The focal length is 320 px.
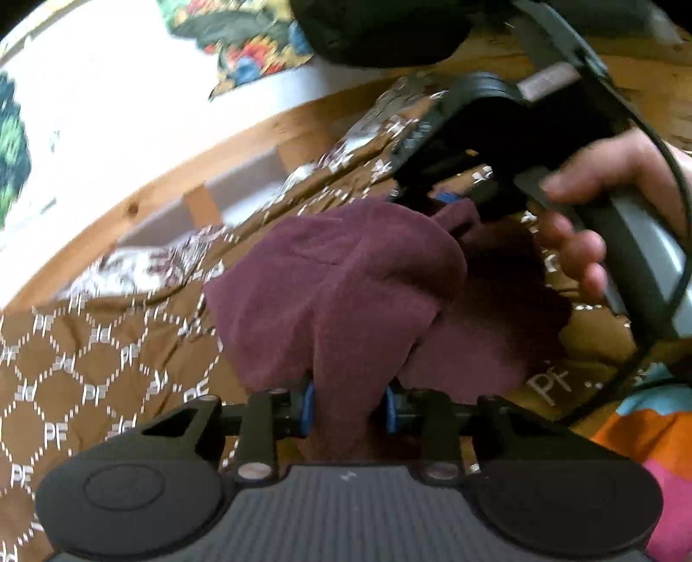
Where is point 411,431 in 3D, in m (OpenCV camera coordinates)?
(0.020, 0.044, 0.099)

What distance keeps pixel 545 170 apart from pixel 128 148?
0.633m

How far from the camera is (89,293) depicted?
36.5 cm

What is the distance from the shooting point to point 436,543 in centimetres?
3.9

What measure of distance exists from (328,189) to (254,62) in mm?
386

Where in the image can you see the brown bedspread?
[108, 368]

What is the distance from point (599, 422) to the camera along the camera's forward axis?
13.3 cm

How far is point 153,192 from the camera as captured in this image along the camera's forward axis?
445 mm

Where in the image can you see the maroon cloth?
(346,281)

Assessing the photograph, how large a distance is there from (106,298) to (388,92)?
1.859ft

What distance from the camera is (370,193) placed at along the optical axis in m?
0.387

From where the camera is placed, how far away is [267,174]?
1.828 feet

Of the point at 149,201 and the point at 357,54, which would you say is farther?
the point at 149,201

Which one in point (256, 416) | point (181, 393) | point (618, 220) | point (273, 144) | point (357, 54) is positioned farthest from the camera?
point (273, 144)

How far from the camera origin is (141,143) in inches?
17.77

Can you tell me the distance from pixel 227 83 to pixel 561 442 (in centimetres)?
68.7

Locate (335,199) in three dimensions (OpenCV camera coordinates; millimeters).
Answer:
(-17, -122, 379)

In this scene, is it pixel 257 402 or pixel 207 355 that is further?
pixel 207 355

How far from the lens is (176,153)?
0.492 meters
